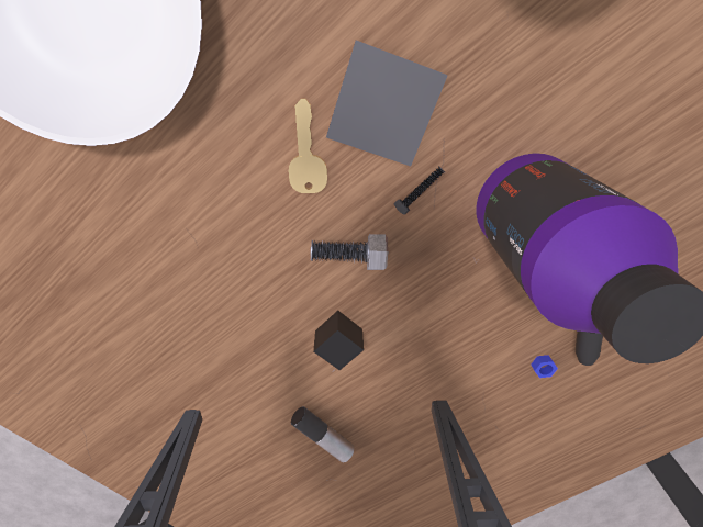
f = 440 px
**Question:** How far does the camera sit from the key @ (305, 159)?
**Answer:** Estimated at 21.9 cm.

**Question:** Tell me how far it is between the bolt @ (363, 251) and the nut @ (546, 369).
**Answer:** 15.3 cm or so.

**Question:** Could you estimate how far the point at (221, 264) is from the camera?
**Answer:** It's 24.9 cm away.

